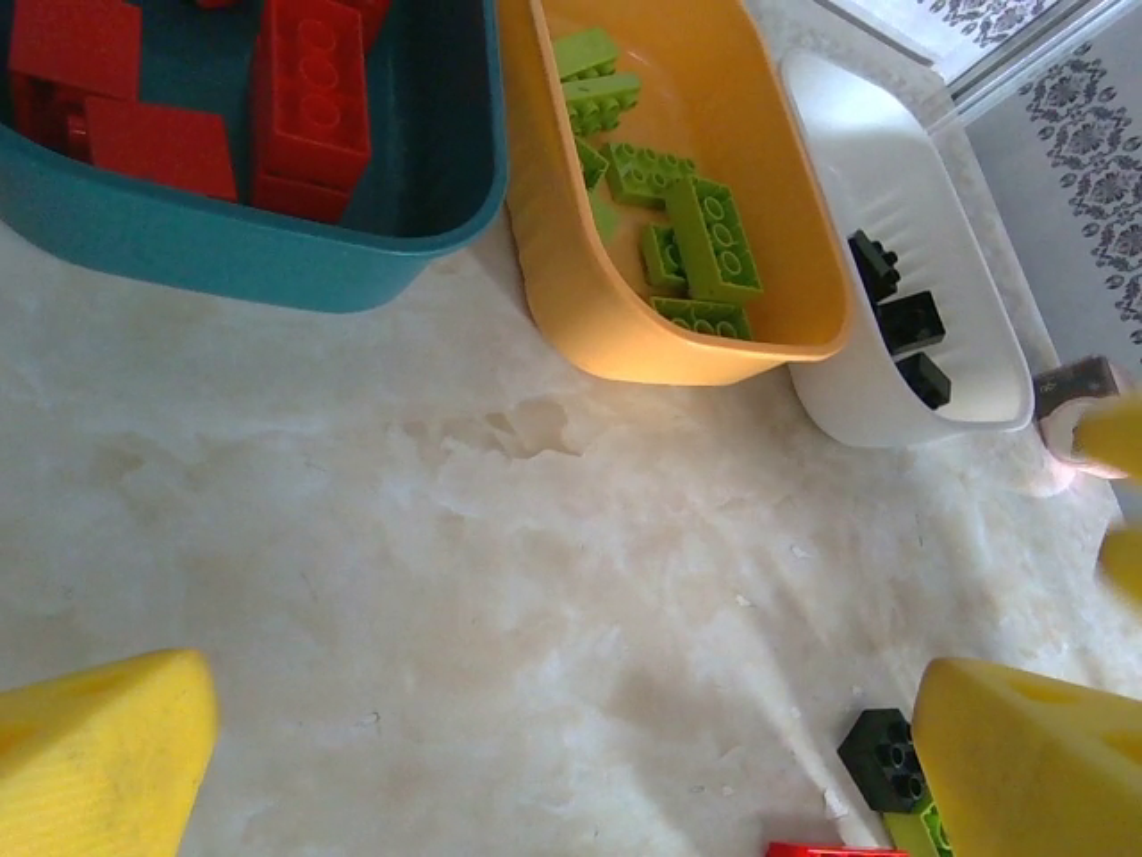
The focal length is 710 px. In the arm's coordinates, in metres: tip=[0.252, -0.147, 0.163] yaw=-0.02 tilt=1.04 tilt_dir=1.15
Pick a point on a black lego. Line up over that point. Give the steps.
Black lego: pixel (884, 759)
Going straight down, the gripper lands at: (282, 735)
Offset right in the picture ≈ 0.262 m
Offset up in the picture ≈ -0.002 m
Picture right, in the arm's axes = (cos(yaw), sin(yaw)) = (cos(-0.02), sin(-0.02)) = (1.000, -0.020)
Picture up, in the arm's axes = (-sin(yaw), cos(yaw)) = (0.020, 1.000)
Move = offset right × picture right + offset up × picture up = 0.262 × (1.000, -0.020) + (-0.002) × (0.020, 1.000) = (0.262, -0.007) m
Goal = tip + move = (0.252, -0.147) + (0.262, -0.007) = (0.514, -0.154) m
Distance to move = √(0.262² + (-0.007)²) = 0.262 m
Lined up before the move (within 0.02 m)? 0.262 ≥ 0.02, so no
